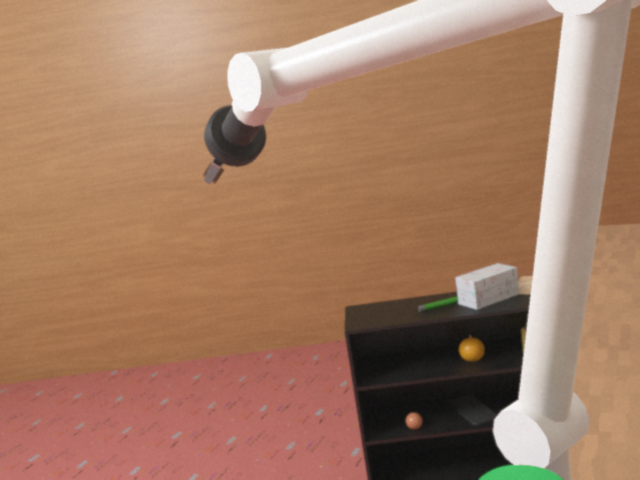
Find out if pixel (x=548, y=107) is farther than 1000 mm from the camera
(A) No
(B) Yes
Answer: B
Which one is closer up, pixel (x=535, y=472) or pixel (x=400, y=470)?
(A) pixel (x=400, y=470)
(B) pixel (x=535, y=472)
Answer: B
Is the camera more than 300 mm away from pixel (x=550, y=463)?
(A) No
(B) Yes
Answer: B
